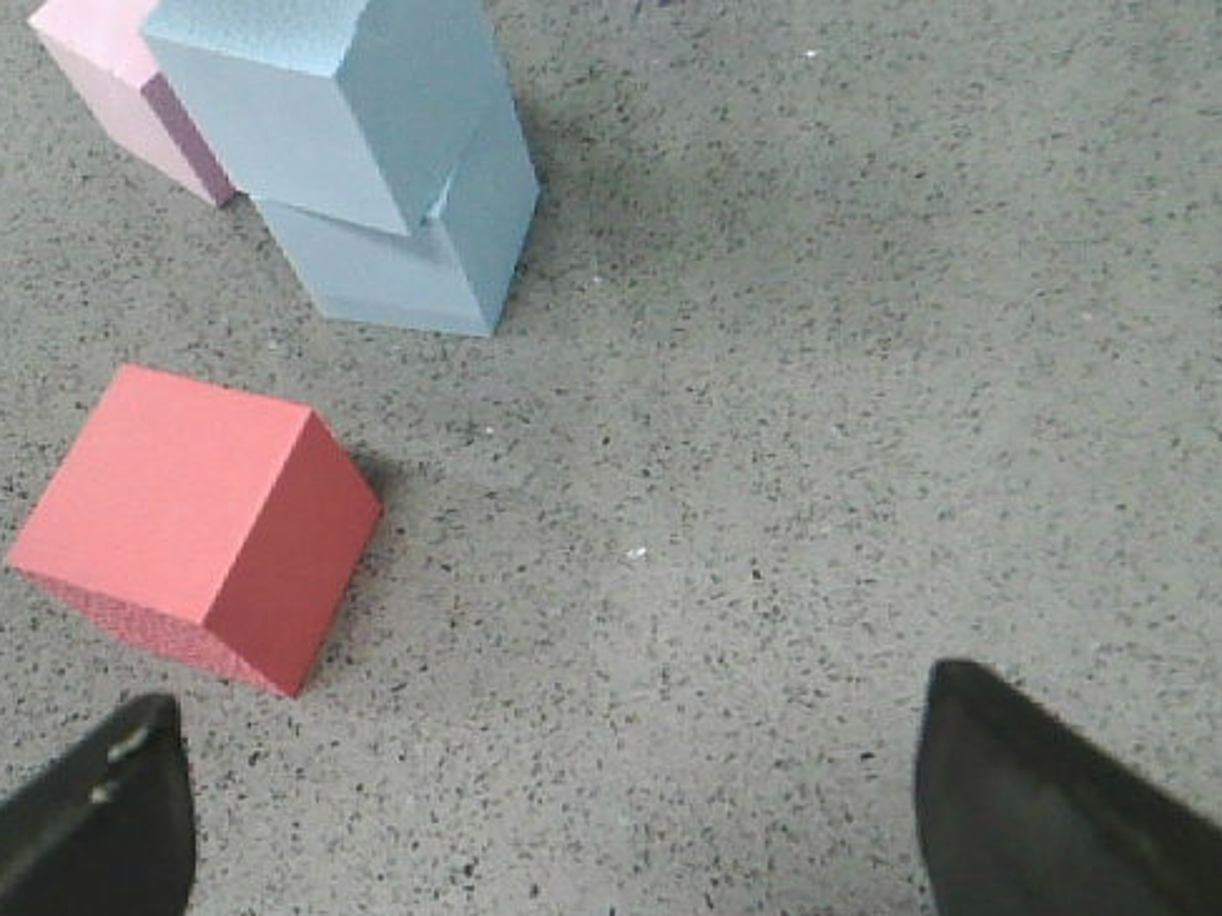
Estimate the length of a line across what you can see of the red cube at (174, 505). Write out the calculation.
True span ≈ 8.3 cm
Endpoints: (66, 457), (348, 582)
Span in the image = √((348 - 66)² + (582 - 457)²) = 308 px
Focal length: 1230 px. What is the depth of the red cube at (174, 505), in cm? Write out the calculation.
Depth = focal length · true span / span in the image = 1230 · 8.3 / 308 = 33.1 cm
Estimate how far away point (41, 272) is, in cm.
44.4
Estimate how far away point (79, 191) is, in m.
0.460
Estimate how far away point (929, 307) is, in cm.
36.7
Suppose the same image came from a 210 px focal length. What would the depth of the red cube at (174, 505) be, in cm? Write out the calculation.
Depth = focal length · true span / span in the image = 210 · 8.3 / 308 = 5.7 cm
